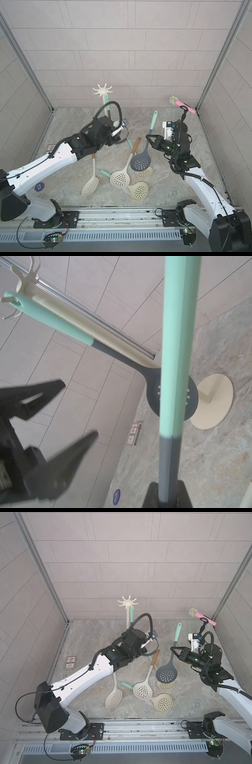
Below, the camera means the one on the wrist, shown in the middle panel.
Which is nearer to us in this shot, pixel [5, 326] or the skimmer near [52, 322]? The skimmer near [52, 322]
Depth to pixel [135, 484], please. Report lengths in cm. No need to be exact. Roughly 58 centimeters
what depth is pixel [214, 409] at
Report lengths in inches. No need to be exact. Roughly 15 inches
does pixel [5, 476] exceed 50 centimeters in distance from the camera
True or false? False
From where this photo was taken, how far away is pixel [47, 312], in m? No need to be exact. Roughly 0.28 meters
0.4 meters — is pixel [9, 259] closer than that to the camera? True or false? False
